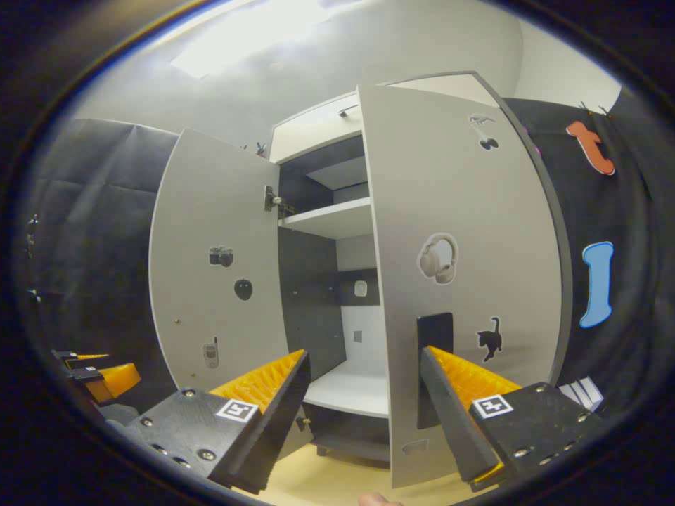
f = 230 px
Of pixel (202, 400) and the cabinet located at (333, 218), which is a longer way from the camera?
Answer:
the cabinet located at (333, 218)
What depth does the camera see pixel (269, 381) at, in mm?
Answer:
101 mm
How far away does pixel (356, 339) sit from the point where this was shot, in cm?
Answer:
63.8 cm
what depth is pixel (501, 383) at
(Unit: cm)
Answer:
7.2 cm
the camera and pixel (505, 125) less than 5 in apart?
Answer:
no
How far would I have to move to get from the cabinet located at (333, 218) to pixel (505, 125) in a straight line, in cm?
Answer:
38.9 cm
